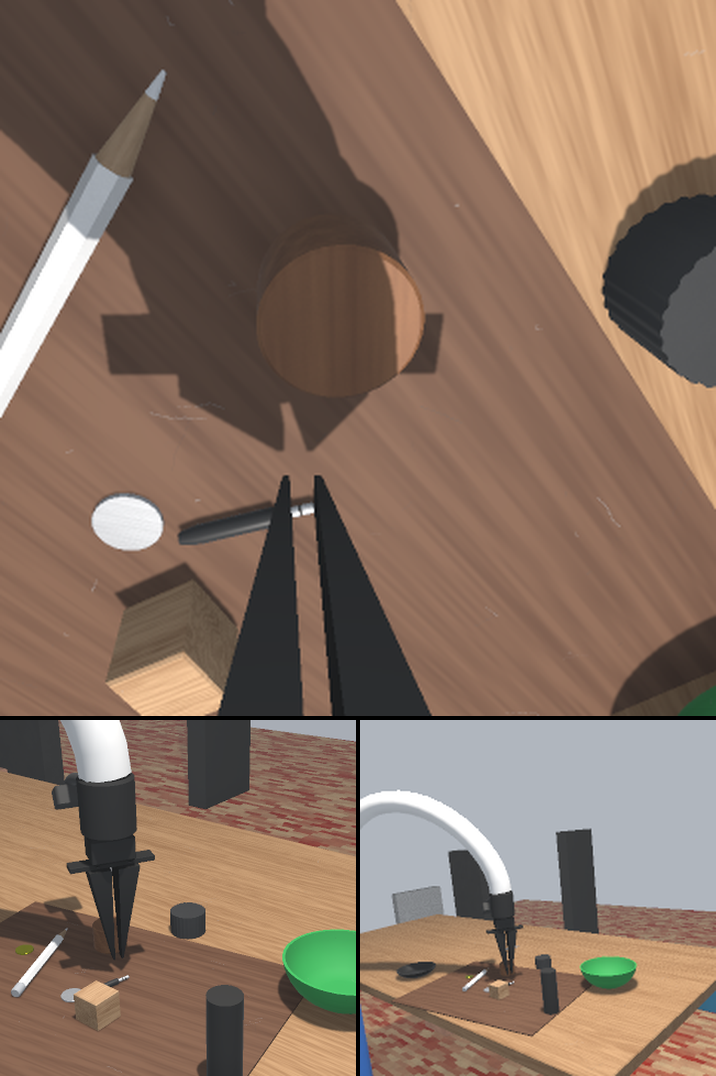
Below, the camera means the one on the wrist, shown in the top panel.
How far up or down in the gripper frame must the TCP shift to be aligned with the coin at (x=128, y=521), in inches? Leave out the unit. Use signs: + is down.
=> 1.1
Camera view: the plug left or right of the gripper?
=> left
How far forward, along the gripper's axis, is the coin at (x=128, y=521) from the tips of the jaws, in inches? Leave out the unit.
=> 0.6
